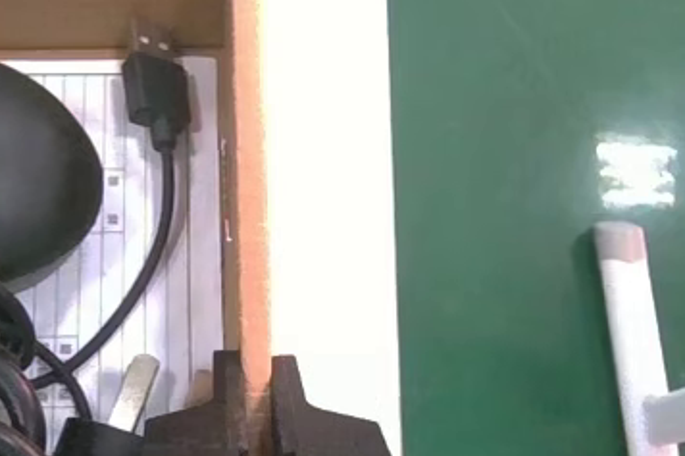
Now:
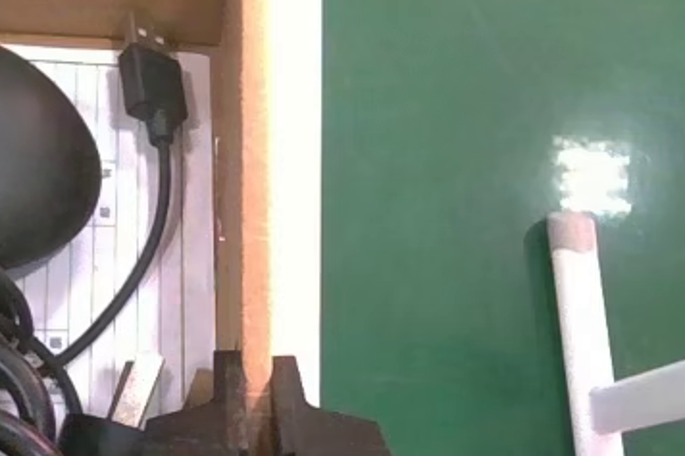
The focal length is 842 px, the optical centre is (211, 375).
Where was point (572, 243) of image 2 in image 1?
[621, 253]
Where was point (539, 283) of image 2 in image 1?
[588, 293]
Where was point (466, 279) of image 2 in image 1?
[513, 292]
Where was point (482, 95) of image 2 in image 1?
[523, 106]
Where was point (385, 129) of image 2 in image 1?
[427, 145]
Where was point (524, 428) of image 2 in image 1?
[576, 440]
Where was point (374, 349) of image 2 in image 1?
[422, 365]
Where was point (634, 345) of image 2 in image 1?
out of view
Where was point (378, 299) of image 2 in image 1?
[424, 315]
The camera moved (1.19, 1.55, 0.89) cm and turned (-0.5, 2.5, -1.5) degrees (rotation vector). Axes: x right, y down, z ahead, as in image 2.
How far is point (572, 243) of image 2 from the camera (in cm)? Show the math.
Same point in image 1: (621, 253)
Lens distortion: small
Corrected for the turn = (621, 253) rotated by (0.5, -2.5, 1.5) degrees = (580, 258)
Parallax in y = 258 − 243 = 15 px
Pixels from centre = 258 − 375 = -117 px
Depth = (focal length × move down − pixels from centre × move ahead) ÷ parallax = (842 × 1.55 − (-117) × 0.89) ÷ 15 = (1305.1 − (-104.13)) ÷ 15 = 1409.23 ÷ 15 = 93.9 cm
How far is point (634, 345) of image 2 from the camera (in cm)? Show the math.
Same point in image 1: out of view, so can't triangulate
Depth by eye ≈ 95.6 cm
